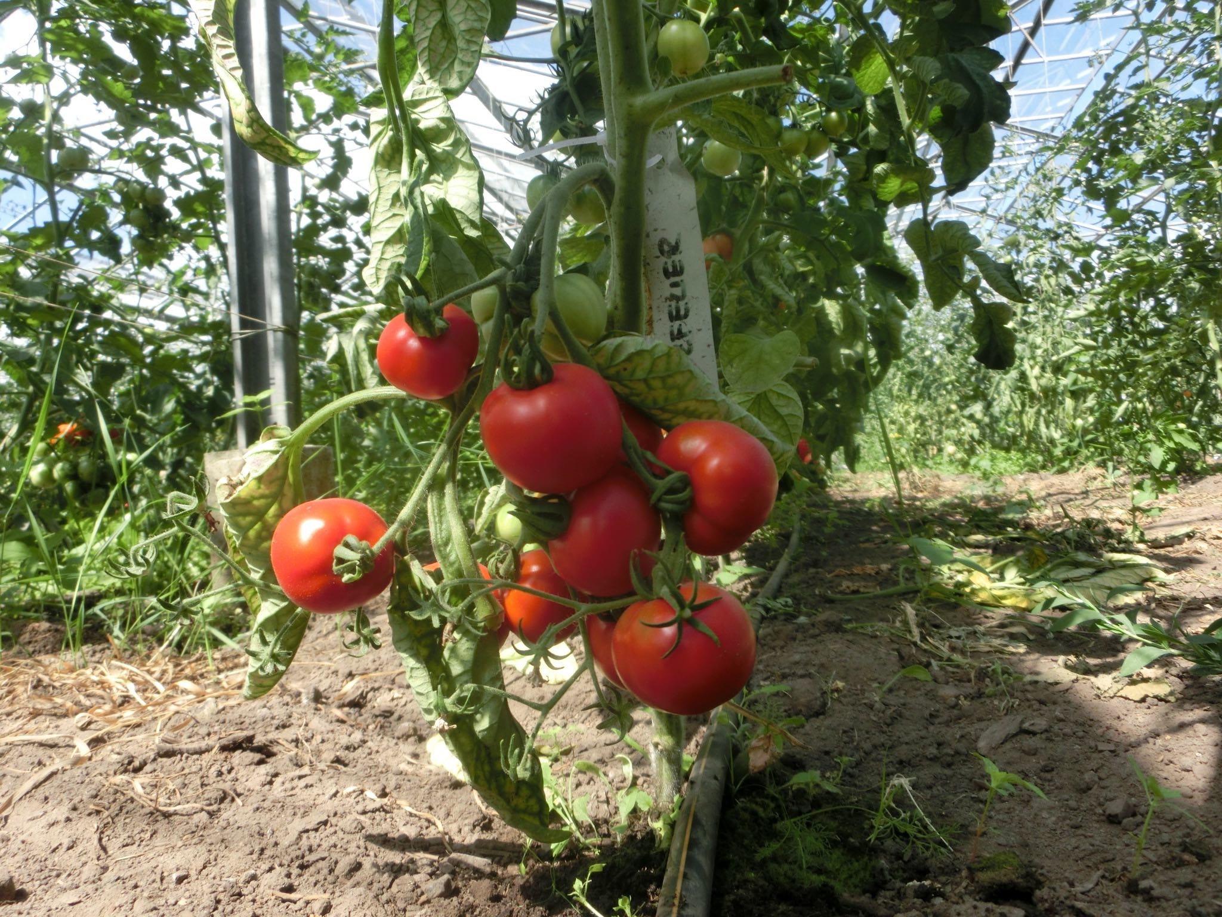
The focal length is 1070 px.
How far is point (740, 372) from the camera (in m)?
0.643
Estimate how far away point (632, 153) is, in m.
0.528
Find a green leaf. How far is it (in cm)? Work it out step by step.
Location: (477, 723)
Edge pixels: (396, 569), (548, 843)
Apparent span = sqrt((548 - 396)^2 + (843 - 569)^2) = 313 px
Physical span ≈ 16.2 cm
Depth = focal length * physical span / apparent span = 1070 * 16.2 / 313 = 55.4 cm
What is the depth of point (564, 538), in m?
0.458
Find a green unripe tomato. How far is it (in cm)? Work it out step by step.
Location: (578, 306)
Edge pixels: (555, 280), (604, 333)
Apparent span = sqrt((604 - 555)^2 + (333 - 280)^2) = 72 px
Physical span ≈ 3.5 cm
Depth = focal length * physical span / apparent span = 1070 * 3.5 / 72 = 52.0 cm
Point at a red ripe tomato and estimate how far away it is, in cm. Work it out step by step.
Location: (552, 430)
Edge pixels: (484, 444), (619, 418)
Apparent span = sqrt((619 - 484)^2 + (444 - 418)^2) = 137 px
Physical span ≈ 5.6 cm
Depth = focal length * physical span / apparent span = 1070 * 5.6 / 137 = 43.7 cm
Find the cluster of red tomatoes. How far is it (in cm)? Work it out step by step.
Location: (594, 529)
Edge pixels: (293, 507), (748, 618)
Apparent span = sqrt((748 - 293)^2 + (618 - 507)^2) = 468 px
Physical span ≈ 19.6 cm
Depth = focal length * physical span / apparent span = 1070 * 19.6 / 468 = 44.8 cm
